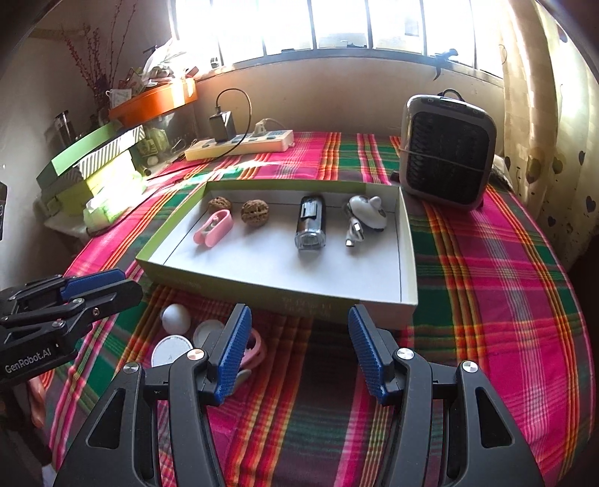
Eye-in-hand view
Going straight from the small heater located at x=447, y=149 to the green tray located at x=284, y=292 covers 0.227 m.
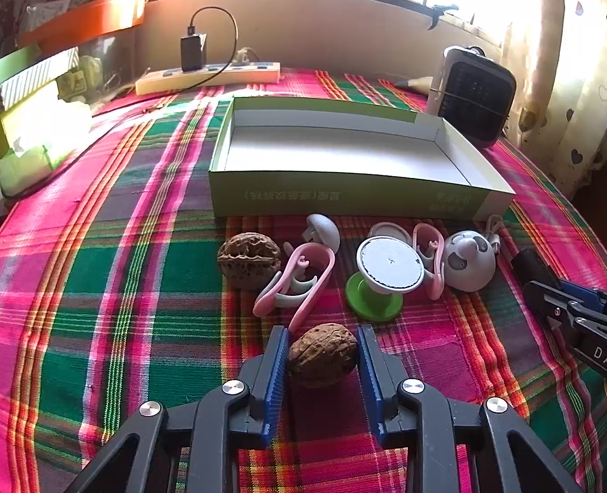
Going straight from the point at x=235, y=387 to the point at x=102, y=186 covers 0.223 m.
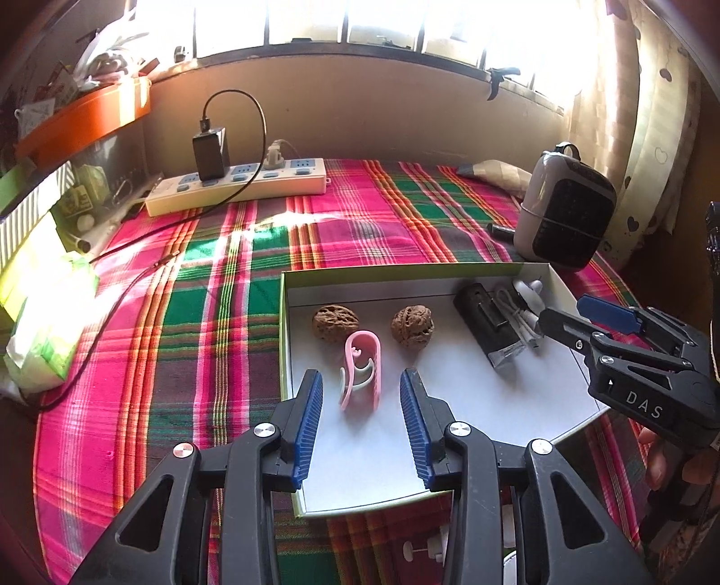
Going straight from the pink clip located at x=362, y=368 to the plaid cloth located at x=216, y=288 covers 0.141 m.
